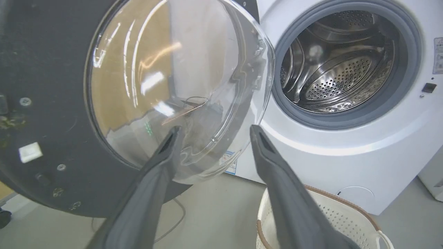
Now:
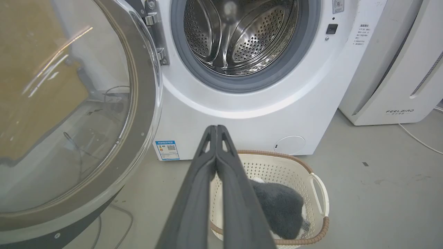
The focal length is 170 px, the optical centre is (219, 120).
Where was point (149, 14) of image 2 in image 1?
[257, 48]
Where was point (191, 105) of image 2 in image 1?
[265, 128]
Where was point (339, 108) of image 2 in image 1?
[419, 176]
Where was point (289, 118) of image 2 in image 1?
[361, 167]
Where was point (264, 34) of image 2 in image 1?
[344, 79]
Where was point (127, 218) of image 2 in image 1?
[181, 212]
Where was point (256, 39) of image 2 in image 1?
[334, 82]
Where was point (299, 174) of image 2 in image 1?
[362, 228]
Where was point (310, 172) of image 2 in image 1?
[377, 229]
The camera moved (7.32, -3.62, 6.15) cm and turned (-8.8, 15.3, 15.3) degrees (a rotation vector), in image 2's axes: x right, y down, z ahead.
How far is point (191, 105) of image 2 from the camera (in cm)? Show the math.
Same point in image 1: (265, 128)
Lens distortion: small
Without the rotation = (265, 128) rotated by (8.8, -15.3, -15.3) degrees = (216, 96)
Shift in x = 216 - 191 = 25 px
Pixels from centre = 216 - 219 = -3 px
Depth = (focal length * move right - pixels from centre * move ahead) / shift = (170 * 7.32 - (-3) * 6.15) / 25 = (1244.4 - (-18.45)) / 25 = 1262.85 / 25 = 50.5 cm
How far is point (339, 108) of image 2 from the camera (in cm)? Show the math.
Same point in image 1: (419, 176)
Lens distortion: too large to triangulate
Depth: about 91.4 cm
